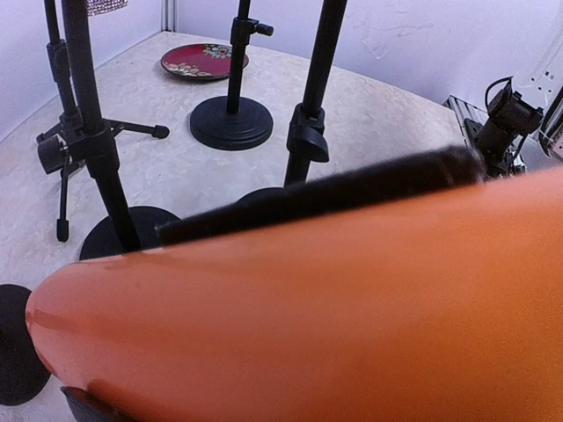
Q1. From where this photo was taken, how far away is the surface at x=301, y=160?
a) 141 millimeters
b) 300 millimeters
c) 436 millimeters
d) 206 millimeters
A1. d)

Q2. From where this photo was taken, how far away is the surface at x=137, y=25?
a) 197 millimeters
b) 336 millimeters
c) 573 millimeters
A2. c)

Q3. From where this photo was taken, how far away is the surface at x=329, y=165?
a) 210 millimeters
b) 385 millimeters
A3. b)

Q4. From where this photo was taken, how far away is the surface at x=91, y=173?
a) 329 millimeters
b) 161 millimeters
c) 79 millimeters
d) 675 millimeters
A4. b)

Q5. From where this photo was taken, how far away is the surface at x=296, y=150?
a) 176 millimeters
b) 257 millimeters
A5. a)

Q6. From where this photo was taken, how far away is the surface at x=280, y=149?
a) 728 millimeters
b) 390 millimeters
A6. b)

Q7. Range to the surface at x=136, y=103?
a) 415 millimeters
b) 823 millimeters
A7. a)

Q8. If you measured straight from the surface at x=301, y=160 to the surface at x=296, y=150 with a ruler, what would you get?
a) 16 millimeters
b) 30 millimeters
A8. b)

